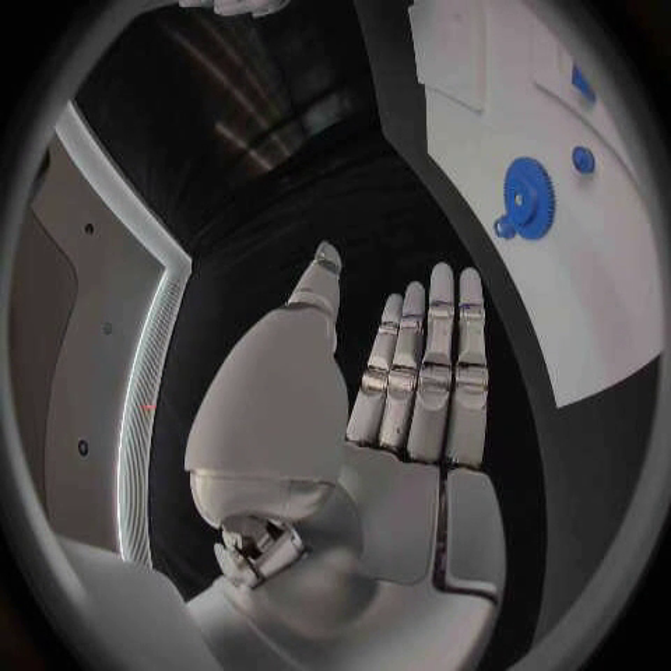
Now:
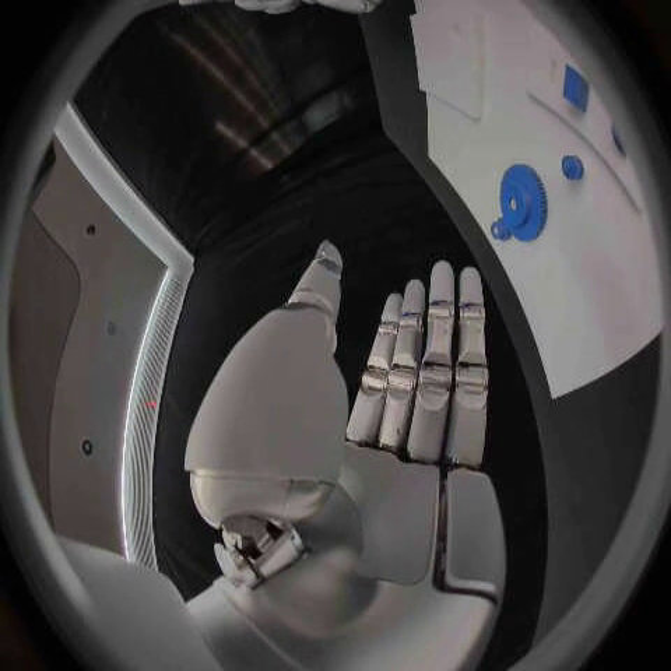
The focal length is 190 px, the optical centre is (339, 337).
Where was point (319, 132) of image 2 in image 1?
[319, 134]
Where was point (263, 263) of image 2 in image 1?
[261, 264]
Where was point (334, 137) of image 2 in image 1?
[334, 139]
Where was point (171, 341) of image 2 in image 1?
[169, 342]
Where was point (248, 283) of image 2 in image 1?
[246, 284]
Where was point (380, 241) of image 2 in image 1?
[380, 242]
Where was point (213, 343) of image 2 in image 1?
[210, 344]
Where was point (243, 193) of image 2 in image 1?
[242, 194]
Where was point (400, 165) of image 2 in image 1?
[399, 167]
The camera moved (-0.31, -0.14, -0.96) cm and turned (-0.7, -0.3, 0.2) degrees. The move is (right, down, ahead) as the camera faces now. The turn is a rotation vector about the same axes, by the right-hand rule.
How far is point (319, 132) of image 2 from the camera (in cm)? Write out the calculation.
Same point in image 1: (319, 134)
Lens distortion: small
Without the rotation = (319, 134) rotated by (0.7, 0.3, -0.2) degrees = (319, 129)
Disparity in y = 129 - 132 = -3 px, too small to triangulate
Depth by eye: about 89.1 cm
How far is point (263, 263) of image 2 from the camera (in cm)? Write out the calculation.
Same point in image 1: (261, 264)
Lens distortion: too large to triangulate
Depth by eye: about 106.8 cm
